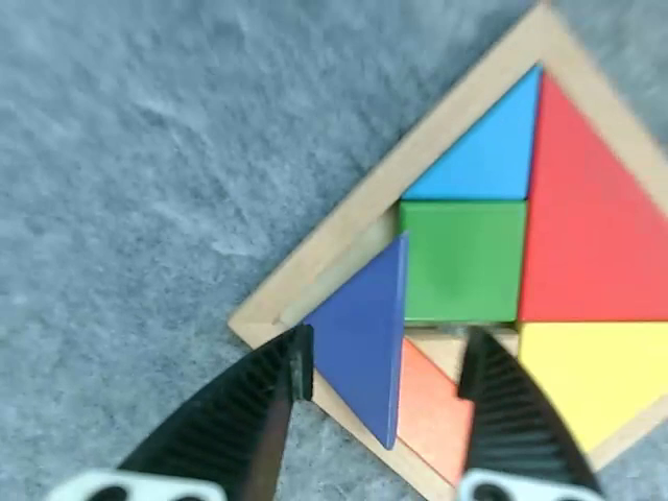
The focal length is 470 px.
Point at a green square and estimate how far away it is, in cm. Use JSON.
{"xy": [459, 262], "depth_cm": 13.3}
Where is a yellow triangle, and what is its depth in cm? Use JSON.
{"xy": [585, 377], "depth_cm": 14.3}
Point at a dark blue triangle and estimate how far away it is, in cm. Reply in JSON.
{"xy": [360, 346], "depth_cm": 13.2}
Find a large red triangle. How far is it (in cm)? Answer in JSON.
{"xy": [590, 209], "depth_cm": 12.9}
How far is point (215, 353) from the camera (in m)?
0.151
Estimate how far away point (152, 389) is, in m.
0.154
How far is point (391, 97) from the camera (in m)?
0.130
